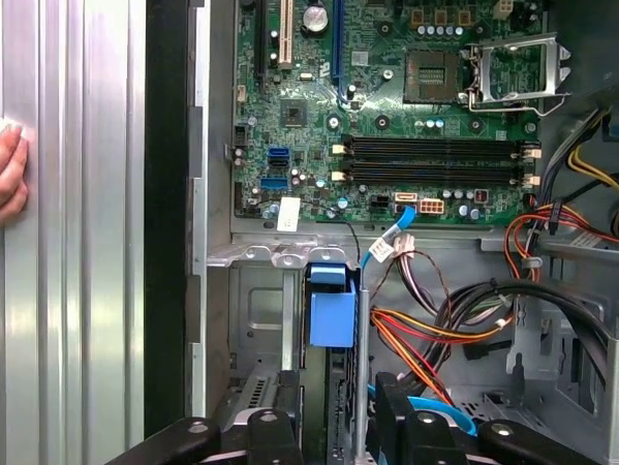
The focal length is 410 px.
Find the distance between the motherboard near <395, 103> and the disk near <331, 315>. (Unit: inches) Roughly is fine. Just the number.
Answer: 8
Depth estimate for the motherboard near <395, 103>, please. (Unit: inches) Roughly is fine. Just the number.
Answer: 13
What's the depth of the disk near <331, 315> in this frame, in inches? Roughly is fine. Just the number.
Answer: 8
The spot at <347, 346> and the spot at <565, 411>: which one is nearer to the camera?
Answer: spot at <347, 346>
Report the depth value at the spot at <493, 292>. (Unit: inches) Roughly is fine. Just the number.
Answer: 12
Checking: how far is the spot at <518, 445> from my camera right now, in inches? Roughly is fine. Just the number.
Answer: 4
